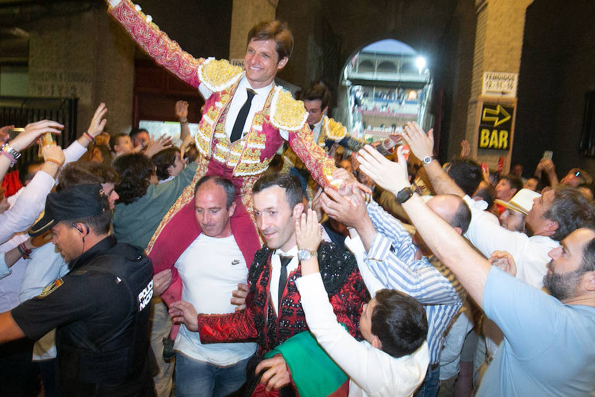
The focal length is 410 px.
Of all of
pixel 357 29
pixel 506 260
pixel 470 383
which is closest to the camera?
pixel 506 260

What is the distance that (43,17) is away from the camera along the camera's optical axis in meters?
8.37

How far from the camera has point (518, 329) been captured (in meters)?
1.49

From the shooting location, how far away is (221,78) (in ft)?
8.92

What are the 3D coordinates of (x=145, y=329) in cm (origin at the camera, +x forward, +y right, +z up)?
(219, -76, -66)

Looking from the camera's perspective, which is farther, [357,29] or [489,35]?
[357,29]

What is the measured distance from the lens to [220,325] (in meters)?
2.36

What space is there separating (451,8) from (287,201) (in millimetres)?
13138

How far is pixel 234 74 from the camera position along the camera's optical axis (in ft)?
9.00

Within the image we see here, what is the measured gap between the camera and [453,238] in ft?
5.21

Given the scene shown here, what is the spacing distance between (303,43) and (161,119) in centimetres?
384

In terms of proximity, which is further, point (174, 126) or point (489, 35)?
point (174, 126)

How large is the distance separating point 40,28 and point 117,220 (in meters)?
7.32

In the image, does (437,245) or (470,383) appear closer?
(437,245)

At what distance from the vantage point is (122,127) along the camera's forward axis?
8.43 meters

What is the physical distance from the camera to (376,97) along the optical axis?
3071cm

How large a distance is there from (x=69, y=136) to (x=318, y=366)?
7.88 meters

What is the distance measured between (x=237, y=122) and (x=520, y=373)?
204 cm

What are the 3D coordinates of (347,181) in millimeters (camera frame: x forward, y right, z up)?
(2145, 264, 91)

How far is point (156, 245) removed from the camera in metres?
2.63

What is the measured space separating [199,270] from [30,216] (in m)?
0.96

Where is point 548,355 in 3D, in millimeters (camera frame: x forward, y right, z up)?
(1465, 904, -563)

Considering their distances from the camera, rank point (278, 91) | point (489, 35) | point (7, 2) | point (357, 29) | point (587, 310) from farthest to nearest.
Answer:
1. point (357, 29)
2. point (7, 2)
3. point (489, 35)
4. point (278, 91)
5. point (587, 310)
